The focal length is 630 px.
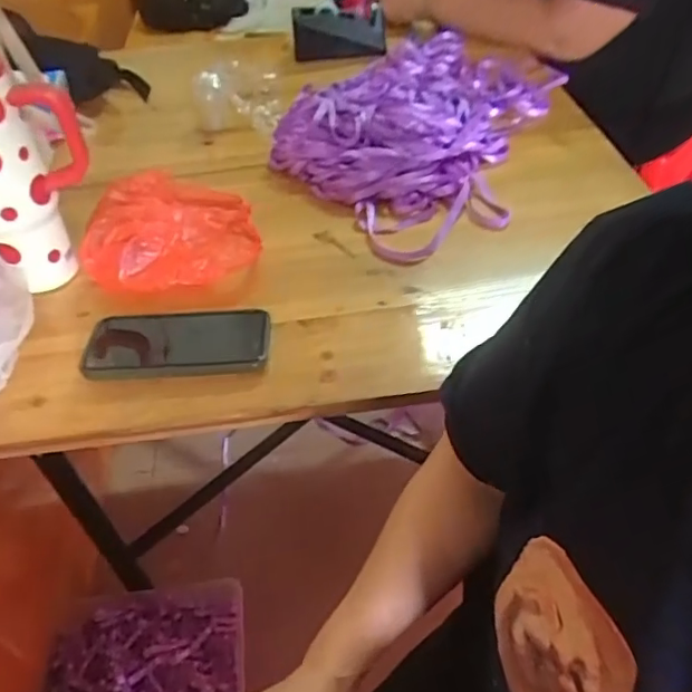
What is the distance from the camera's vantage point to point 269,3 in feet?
5.909

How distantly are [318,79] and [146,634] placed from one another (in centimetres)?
91.3

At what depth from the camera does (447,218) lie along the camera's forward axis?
0.696 metres

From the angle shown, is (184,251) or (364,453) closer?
(184,251)

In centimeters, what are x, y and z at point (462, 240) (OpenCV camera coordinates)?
(12.6, -11.4, 67.9)

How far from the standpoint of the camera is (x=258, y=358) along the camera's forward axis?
55.3 cm

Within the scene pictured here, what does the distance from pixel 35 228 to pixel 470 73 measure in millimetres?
647

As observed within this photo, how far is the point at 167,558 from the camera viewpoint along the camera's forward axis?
1247mm

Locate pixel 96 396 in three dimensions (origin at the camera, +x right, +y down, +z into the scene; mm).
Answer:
(-217, 44, 547)

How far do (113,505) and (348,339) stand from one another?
2.910ft

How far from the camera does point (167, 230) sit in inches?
24.95

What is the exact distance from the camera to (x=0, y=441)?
524mm

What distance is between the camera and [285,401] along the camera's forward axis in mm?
534

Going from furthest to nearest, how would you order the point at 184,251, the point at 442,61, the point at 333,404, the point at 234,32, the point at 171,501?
the point at 234,32 → the point at 171,501 → the point at 442,61 → the point at 184,251 → the point at 333,404

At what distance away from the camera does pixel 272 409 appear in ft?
1.744

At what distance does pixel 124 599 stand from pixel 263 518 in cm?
33.8

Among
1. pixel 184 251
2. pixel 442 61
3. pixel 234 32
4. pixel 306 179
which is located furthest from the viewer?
pixel 234 32

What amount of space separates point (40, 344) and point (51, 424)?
4.28 inches

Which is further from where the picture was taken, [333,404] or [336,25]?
[336,25]

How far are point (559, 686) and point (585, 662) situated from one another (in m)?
0.024

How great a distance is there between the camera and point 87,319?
0.619 meters

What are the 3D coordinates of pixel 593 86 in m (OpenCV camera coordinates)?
(0.386, -0.405, 0.985)

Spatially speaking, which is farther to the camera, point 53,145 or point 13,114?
point 53,145
